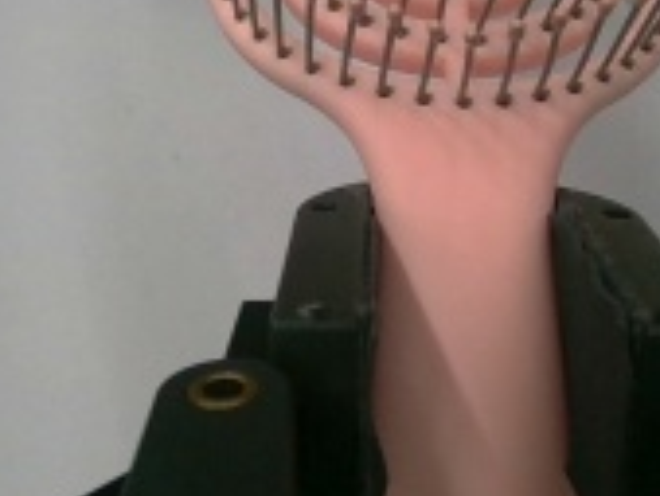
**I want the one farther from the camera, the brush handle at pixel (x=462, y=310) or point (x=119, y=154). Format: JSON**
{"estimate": "point (x=119, y=154)"}

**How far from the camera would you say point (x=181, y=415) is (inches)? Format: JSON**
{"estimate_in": 2.7}

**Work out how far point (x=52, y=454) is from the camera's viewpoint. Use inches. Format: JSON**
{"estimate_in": 7.9}

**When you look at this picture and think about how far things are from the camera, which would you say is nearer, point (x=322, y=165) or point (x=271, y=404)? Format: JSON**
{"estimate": "point (x=271, y=404)"}

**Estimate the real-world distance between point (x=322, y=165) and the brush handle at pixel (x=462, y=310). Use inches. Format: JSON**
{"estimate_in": 5.7}

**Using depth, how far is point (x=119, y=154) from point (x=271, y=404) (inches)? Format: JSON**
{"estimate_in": 7.1}

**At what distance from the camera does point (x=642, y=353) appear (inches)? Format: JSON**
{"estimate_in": 2.8}

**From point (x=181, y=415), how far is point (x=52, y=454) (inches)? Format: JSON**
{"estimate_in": 5.8}

